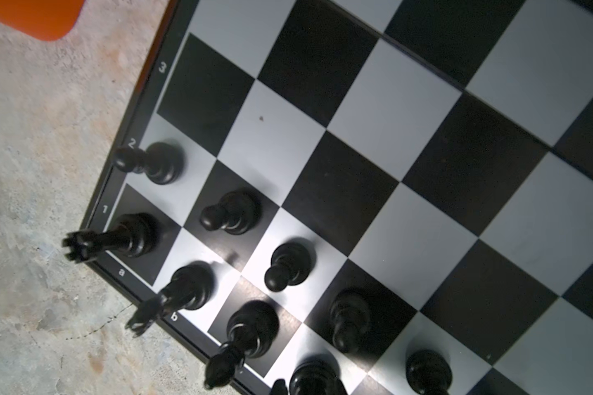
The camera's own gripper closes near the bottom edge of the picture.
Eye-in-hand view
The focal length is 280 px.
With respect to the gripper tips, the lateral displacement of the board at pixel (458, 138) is 5.2 cm right.
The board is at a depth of 9.2 cm.
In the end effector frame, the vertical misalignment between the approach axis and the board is 7.3 cm up.
